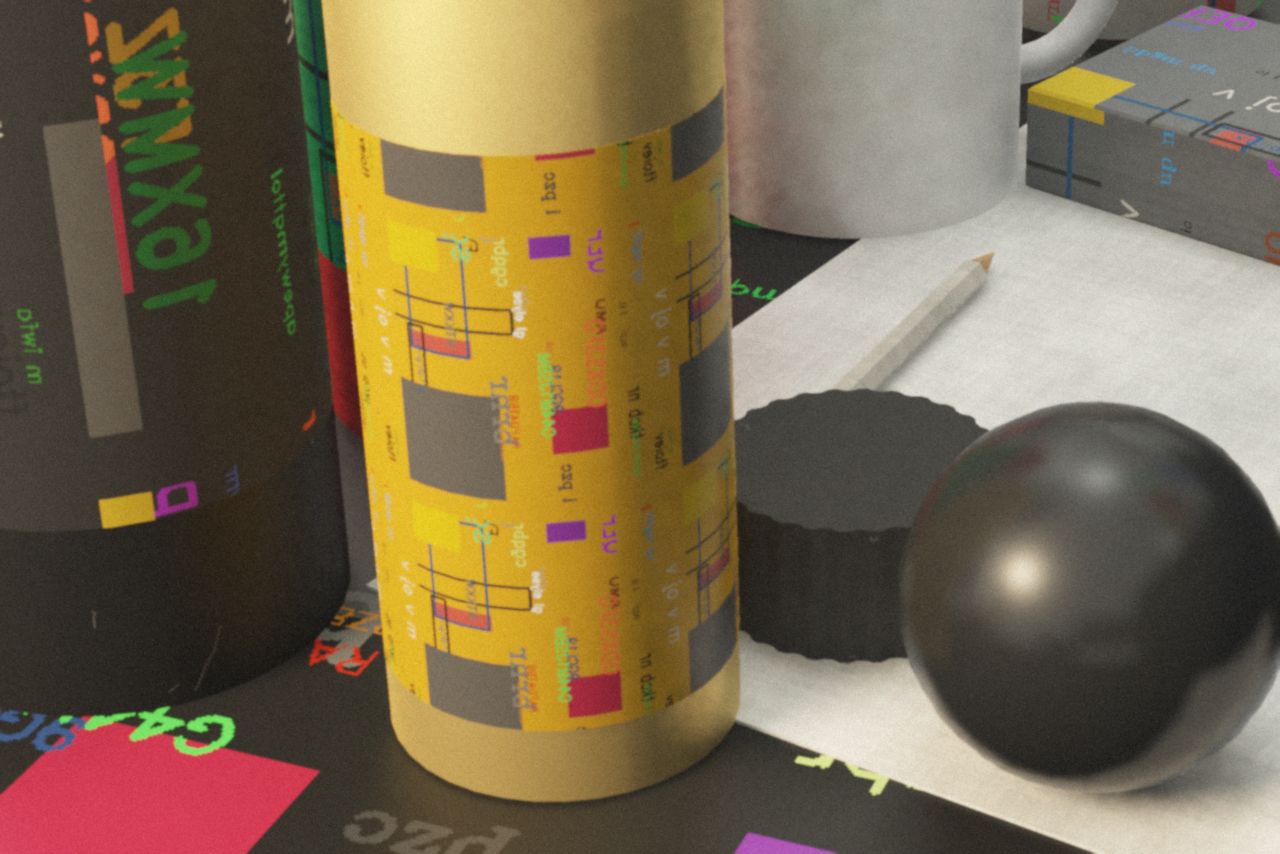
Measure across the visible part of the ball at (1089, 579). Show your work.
Actual size: about 6.5 cm
Endpoints: (1089, 401), (1089, 792)
Size in the image = 792 - 401 = 391 px
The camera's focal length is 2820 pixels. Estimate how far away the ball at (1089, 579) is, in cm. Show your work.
Distance = focal length * actual size / size in the image = 2820 * 6.5 / 391 = 46.9 cm
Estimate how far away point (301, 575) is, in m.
0.533
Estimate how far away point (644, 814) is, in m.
0.489
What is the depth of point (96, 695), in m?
0.520
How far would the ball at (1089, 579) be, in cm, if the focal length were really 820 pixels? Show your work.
Distance = focal length * actual size / size in the image = 820 * 6.5 / 391 = 13.6 cm
